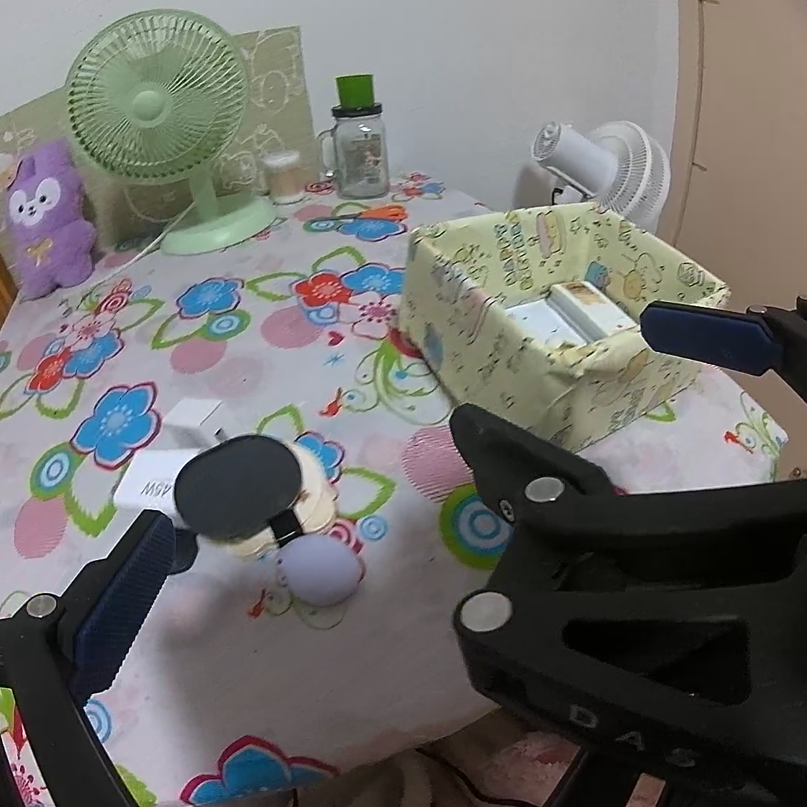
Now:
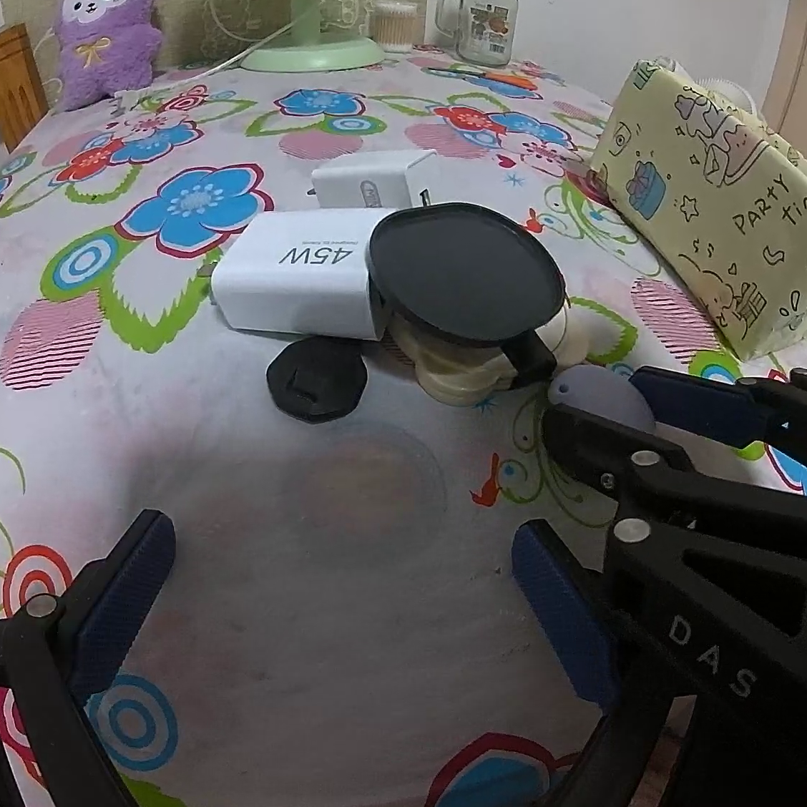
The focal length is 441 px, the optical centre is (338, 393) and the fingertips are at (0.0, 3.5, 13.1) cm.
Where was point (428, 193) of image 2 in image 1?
[223, 430]
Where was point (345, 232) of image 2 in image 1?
[171, 471]
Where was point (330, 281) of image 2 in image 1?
[162, 505]
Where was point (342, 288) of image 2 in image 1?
[167, 509]
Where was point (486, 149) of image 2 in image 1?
[322, 328]
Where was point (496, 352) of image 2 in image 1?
[261, 530]
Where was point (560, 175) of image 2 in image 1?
[383, 337]
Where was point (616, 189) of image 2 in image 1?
[420, 345]
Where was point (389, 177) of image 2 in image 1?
[193, 430]
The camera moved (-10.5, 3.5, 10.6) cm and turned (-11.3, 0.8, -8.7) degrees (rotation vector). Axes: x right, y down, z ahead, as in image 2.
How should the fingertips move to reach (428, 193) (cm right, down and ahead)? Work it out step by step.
Same point in image 1: (223, 430)
Lens distortion: large, but it has little effect on this depth
With the camera's turn undone = (223, 430) rotated by (11.3, -0.8, 8.7) degrees = (218, 324)
Parallax in x = 218 - 428 = -210 px
Pixels from centre = 218 - 338 = -120 px
Depth = (focal length * move right - pixels from centre * move ahead) / parallax = (441 * (-10.5) - (-120) * 10.6) / (-210) = (-4630.5 - (-1272)) / (-210) = -3358.5 / (-210) = 16.0 cm
Right of the camera ~ 3.6 cm
Down from the camera ~ -8.0 cm
Offset = (right, down, depth) - fingertips = (3.6, -8.0, 16.0) - (0.0, 3.5, 13.1) = (3.6, -11.5, 2.9) cm
Between the fingers? no
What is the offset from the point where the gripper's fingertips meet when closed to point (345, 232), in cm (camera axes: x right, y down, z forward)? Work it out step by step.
Same point in image 1: (171, 471)
Lens distortion: too large to triangulate
Depth ~ 13.8 cm
Right of the camera ~ 0.2 cm
Down from the camera ~ -5.3 cm
Offset = (right, down, depth) - fingertips = (0.2, -5.3, 13.8) - (0.0, 3.5, 13.1) = (0.2, -8.8, 0.7) cm
Between the fingers? no
